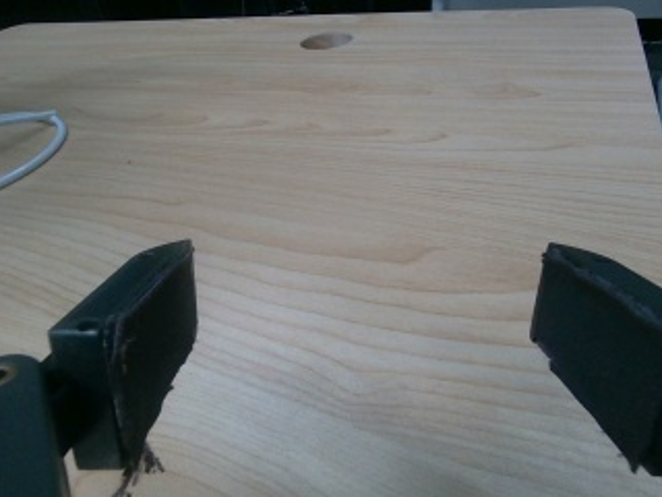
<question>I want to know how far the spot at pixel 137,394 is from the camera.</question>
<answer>Approx. 71 mm.</answer>
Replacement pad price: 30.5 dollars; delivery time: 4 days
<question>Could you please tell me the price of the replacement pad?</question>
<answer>The replacement pad costs 30.5 dollars.</answer>
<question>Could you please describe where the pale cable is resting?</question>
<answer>The pale cable is resting on the table, over at the left side of the view.</answer>
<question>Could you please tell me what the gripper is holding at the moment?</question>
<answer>Nothing at all</answer>
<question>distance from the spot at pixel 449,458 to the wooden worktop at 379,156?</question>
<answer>Approx. 168 mm.</answer>
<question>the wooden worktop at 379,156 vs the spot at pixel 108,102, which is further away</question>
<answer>The spot at pixel 108,102.</answer>
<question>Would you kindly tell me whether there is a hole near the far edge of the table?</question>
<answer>Yes, there is a round hole near the far edge.</answer>
